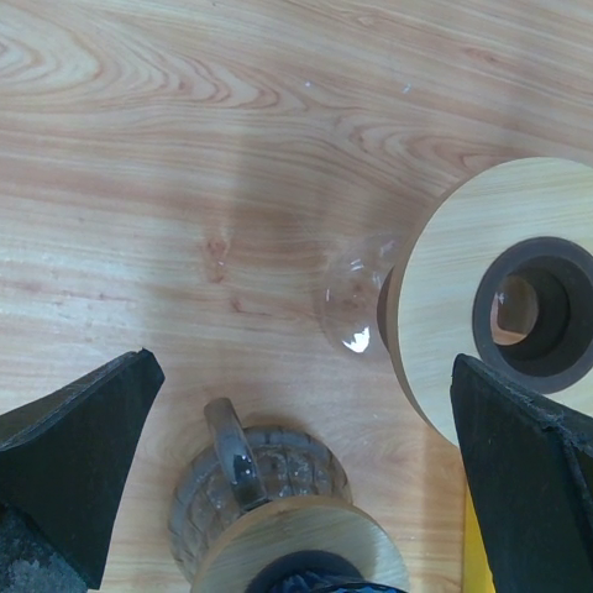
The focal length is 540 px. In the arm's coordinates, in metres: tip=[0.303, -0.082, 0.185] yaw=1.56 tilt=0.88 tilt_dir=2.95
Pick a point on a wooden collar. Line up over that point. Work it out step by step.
Wooden collar: at (300, 557)
Spot straight below the gripper: (234, 321)
Gap right in the image ≈ 0.018 m
Gap up in the image ≈ -0.094 m
Image right, in the arm's axes = (cos(yaw), sin(yaw)) = (cos(1.56), sin(1.56)) = (0.011, 1.000)
Image up, in the arm's axes = (-sin(yaw), cos(yaw)) = (-1.000, 0.011)
Move = gap right × image right + gap up × image up = 0.018 × (0.011, 1.000) + (-0.094) × (-1.000, 0.011) = (0.094, 0.017) m
Target = tip + move = (0.303, -0.082) + (0.094, 0.017) = (0.397, -0.065) m
Length of the move = √(0.094² + 0.017²) = 0.096 m
Already lined up (within 0.02 m)? 0.096 ≥ 0.02, so no
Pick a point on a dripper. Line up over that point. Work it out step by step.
Dripper: at (437, 290)
Spot straight below the gripper: (234, 321)
Gap right in the image ≈ 0.059 m
Gap up in the image ≈ 0.021 m
Image right, in the arm's axes = (cos(yaw), sin(yaw)) = (cos(1.56), sin(1.56)) = (0.011, 1.000)
Image up, in the arm's axes = (-sin(yaw), cos(yaw)) = (-1.000, 0.011)
Move = gap right × image right + gap up × image up = 0.059 × (0.011, 1.000) + 0.021 × (-1.000, 0.011) = (-0.020, 0.059) m
Target = tip + move = (0.303, -0.082) + (-0.020, 0.059) = (0.283, -0.023) m
Length of the move = √((-0.020)² + 0.059²) = 0.062 m
Already lined up (within 0.02 m)? 0.062 ≥ 0.02, so no
